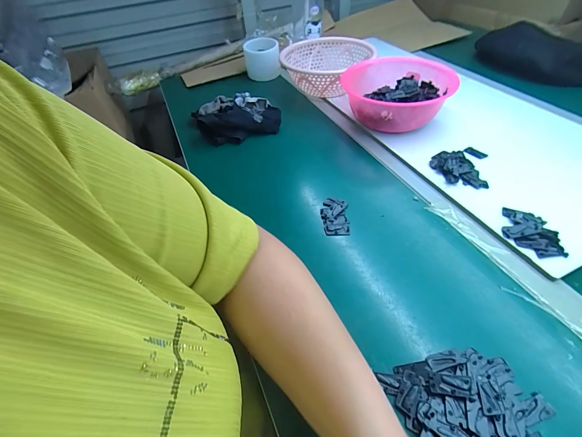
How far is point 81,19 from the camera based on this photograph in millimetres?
864

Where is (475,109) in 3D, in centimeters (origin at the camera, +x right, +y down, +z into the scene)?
(33.5, -19.7, 54.1)

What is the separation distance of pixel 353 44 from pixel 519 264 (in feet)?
1.81

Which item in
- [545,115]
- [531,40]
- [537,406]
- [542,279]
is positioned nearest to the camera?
[537,406]

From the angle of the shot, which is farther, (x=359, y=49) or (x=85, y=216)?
(x=359, y=49)

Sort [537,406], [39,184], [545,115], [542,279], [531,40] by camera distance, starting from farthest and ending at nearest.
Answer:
[531,40], [545,115], [542,279], [537,406], [39,184]

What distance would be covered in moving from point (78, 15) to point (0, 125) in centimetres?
101.4

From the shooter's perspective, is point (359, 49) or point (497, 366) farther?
point (359, 49)

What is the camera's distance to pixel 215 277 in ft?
0.79

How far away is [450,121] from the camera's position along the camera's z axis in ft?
1.78

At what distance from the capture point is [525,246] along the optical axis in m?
0.35

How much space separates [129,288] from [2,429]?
7.1cm

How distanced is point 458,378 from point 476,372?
0.02 metres

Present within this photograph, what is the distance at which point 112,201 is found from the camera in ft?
0.58

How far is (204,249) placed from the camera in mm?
227

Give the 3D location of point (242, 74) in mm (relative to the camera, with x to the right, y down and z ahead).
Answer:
(-127, -376, 773)

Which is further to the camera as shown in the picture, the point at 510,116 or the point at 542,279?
the point at 510,116

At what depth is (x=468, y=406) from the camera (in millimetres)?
253

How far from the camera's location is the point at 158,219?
19.7cm

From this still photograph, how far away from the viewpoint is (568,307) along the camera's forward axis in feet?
1.01

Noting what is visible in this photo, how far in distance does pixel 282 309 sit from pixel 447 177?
1.109 ft

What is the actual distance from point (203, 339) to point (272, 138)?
0.45 m

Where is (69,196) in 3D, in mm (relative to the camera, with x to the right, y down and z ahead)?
(-116, -11, 155)
